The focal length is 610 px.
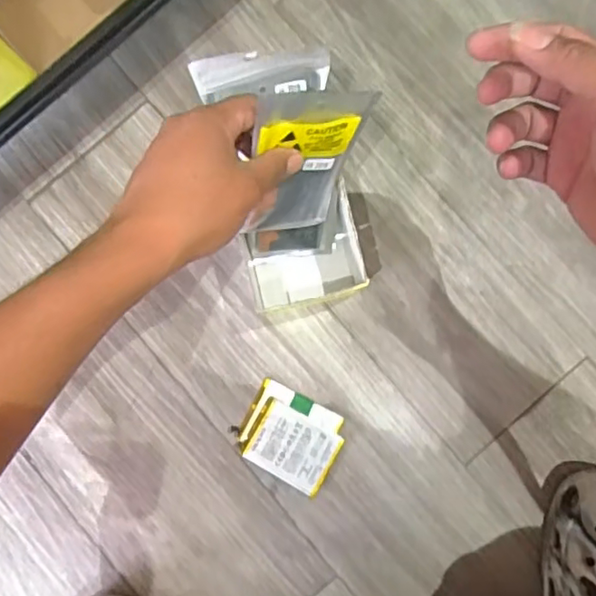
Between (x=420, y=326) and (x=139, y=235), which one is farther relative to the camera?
(x=420, y=326)

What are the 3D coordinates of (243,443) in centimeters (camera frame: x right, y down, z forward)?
(-5.0, 13.4, 55.7)

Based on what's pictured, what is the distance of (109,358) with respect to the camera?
56.5cm

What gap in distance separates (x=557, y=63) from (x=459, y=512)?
0.41 metres

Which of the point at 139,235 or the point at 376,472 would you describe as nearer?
the point at 139,235

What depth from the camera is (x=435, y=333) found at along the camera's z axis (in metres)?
0.56

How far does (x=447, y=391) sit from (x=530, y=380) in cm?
7.6

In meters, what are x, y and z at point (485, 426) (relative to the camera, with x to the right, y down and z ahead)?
(0.172, 0.118, 0.557)

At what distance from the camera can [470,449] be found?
1.826ft

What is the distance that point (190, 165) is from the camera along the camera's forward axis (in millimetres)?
344

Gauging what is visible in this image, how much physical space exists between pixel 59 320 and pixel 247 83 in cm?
25.5

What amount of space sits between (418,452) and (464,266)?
0.18 meters

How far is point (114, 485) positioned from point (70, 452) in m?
0.05

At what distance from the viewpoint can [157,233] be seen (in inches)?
12.81

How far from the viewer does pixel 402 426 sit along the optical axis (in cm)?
55.9

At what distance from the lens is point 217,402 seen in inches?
22.28

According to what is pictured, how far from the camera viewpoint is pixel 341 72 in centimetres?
57.7

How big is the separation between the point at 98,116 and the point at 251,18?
0.17 m

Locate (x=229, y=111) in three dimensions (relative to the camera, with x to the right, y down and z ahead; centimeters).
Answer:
(-4.2, -11.5, 37.6)

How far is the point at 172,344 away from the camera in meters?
0.57
